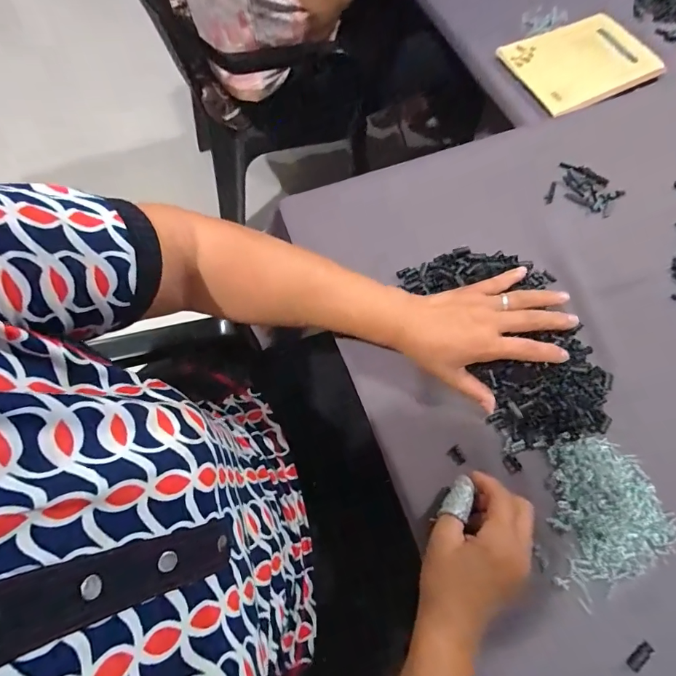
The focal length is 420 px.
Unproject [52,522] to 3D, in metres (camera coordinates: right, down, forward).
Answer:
(-0.129, 0.083, 0.188)

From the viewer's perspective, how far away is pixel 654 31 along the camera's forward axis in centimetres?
68.6

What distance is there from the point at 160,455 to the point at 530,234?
49.2cm

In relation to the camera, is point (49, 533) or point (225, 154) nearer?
point (49, 533)

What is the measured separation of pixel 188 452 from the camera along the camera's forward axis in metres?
0.253

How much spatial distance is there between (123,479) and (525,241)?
50.8cm

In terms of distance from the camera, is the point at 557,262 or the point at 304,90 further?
the point at 304,90

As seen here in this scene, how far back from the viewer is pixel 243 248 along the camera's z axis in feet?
1.113

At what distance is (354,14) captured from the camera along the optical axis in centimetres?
65.8

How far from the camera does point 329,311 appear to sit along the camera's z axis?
0.379 meters

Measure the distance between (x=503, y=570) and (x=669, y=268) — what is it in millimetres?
410

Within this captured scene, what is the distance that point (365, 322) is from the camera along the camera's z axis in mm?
388

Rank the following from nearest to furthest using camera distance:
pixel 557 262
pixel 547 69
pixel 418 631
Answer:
pixel 418 631
pixel 557 262
pixel 547 69

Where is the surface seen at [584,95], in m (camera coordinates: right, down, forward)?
(0.354, -0.347, 0.603)

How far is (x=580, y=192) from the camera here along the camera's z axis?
528mm

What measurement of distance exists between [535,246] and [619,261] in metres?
0.095

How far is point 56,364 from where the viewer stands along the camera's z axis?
0.222 m

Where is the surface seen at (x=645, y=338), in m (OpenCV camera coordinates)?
(0.342, 0.001, 0.466)

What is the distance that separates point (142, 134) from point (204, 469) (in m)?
2.087

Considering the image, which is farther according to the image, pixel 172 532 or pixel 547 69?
pixel 547 69

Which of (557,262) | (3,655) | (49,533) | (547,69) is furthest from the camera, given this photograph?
(547,69)

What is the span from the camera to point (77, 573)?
0.188 m

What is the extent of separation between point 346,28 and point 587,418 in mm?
671
